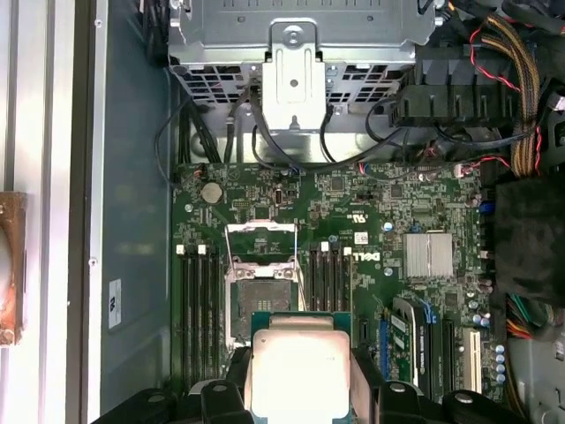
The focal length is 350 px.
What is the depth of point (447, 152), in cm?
34.6
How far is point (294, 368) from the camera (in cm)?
15.6
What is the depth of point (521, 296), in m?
0.286
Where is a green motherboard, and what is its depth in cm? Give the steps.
Pixel: (383, 238)
Opposite edges: (171, 282), (477, 282)
Apparent size = 477 - 171 = 306 px
Actual size ≈ 29.9 cm
Distance from the camera = focal length × actual size / apparent size = 350 × 29.9 / 306 = 34.2 cm
